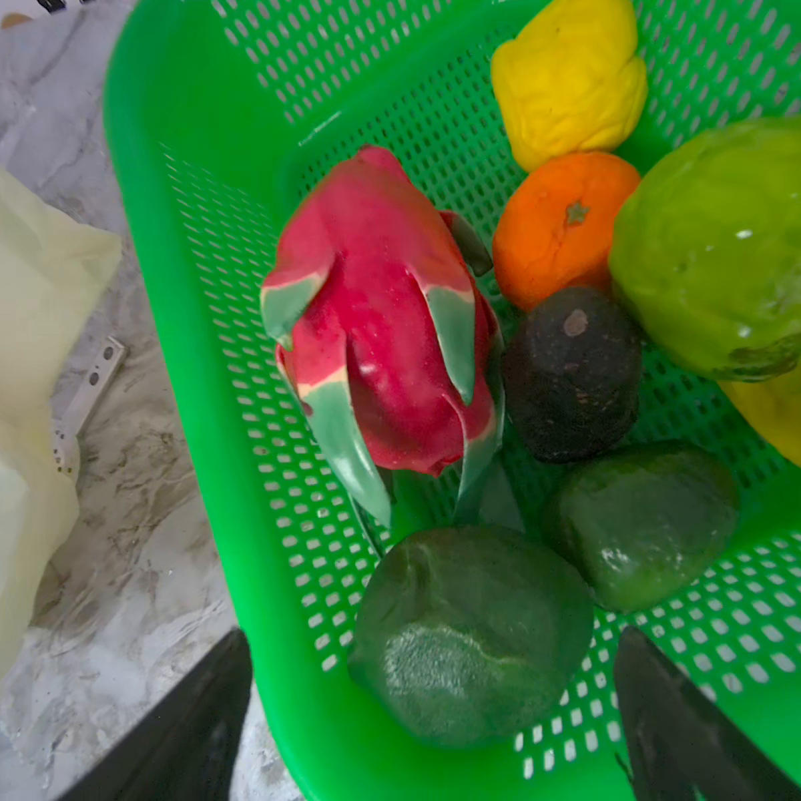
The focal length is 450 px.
Which sideways direction, right or left, would bring the gripper nearer to the bumpy yellow fruit at <570, 79> as the camera sees it?
=> right
Cropping away the upper part of the picture bit by bit, which of the dark green fruit at <476, 613> or the bumpy yellow fruit at <570, 79> is the last to remain?
=> the dark green fruit
Turning the photo upside down by flipping it top to bottom, on which side would the bumpy yellow fruit at <570, 79> appear, right or left?
=> right
